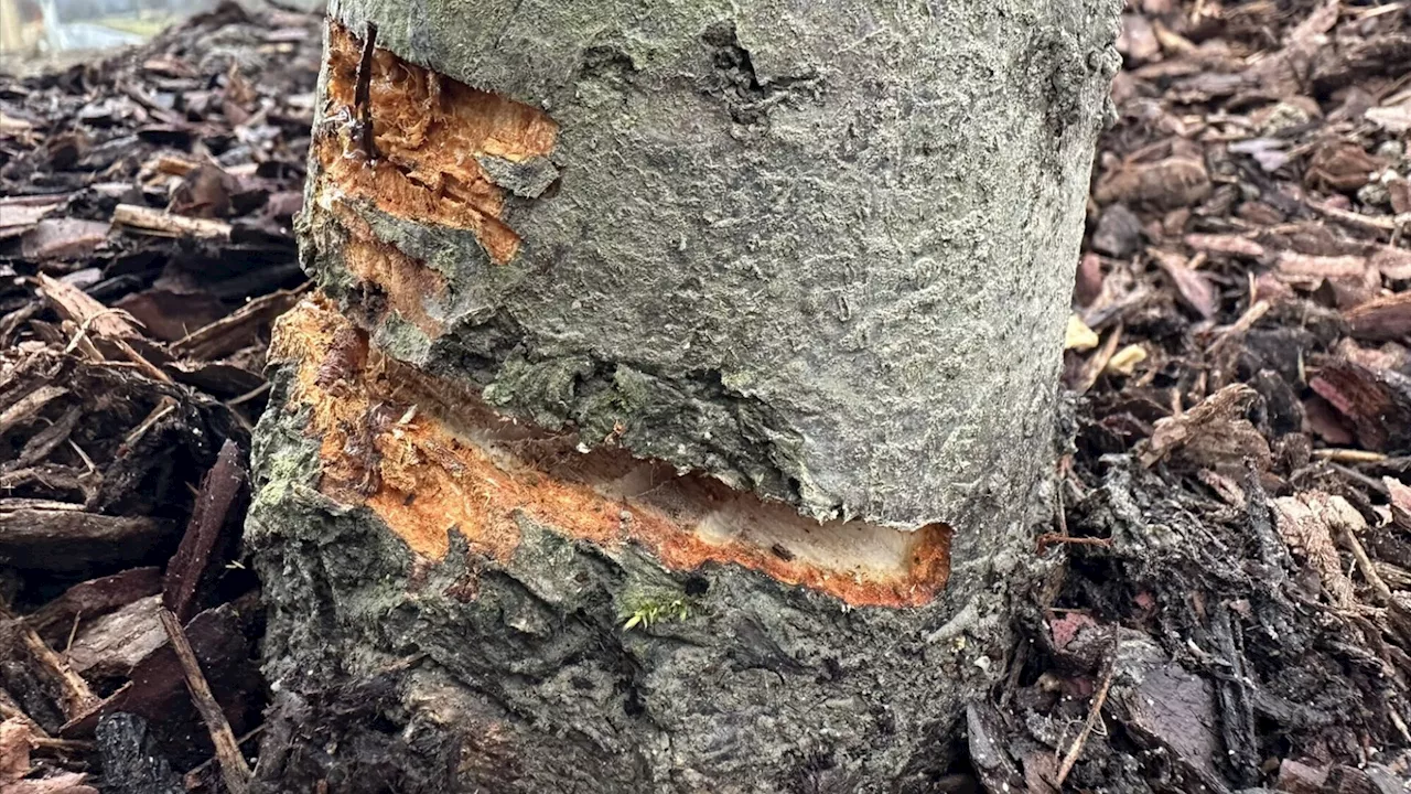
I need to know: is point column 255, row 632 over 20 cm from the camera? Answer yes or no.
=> yes
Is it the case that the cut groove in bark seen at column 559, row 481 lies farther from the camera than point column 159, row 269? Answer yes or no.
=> no
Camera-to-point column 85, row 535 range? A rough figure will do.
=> 41 cm
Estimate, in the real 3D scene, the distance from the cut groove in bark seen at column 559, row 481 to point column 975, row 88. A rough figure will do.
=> 13 cm
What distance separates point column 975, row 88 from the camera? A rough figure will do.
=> 32 cm
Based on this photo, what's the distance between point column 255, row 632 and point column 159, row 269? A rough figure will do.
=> 18 cm
